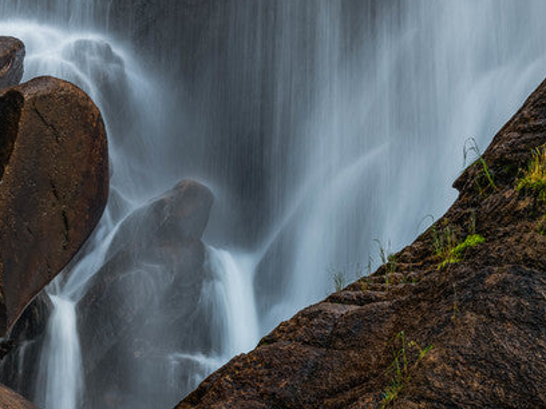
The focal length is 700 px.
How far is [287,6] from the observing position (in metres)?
27.2

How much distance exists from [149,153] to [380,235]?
891 centimetres

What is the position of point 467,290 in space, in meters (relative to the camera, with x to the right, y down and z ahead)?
(1.11, 0.49, 3.98)

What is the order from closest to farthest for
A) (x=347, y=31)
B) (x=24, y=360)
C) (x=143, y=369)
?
(x=24, y=360)
(x=143, y=369)
(x=347, y=31)

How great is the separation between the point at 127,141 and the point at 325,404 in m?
19.9

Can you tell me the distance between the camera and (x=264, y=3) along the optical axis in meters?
27.2

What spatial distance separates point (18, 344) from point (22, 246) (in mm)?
3593

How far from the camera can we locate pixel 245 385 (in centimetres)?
438

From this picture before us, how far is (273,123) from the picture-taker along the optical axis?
2700cm

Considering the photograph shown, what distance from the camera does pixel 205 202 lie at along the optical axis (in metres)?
18.5

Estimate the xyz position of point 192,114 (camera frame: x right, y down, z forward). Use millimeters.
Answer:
(-3056, -3410, 26310)

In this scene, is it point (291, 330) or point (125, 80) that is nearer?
point (291, 330)

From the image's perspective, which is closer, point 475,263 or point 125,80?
point 475,263

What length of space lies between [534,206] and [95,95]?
1783 cm

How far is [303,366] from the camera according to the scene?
4297mm

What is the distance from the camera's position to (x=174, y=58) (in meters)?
26.1

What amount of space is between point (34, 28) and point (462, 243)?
1819cm

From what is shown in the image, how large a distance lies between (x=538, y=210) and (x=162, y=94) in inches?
847

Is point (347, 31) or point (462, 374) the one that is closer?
point (462, 374)

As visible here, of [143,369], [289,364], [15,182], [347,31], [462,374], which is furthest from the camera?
[347,31]

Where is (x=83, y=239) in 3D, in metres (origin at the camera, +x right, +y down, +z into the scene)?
(-3.13, 0.59, 11.52)

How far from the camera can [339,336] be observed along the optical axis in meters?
4.38

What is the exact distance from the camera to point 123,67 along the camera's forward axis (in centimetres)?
2251
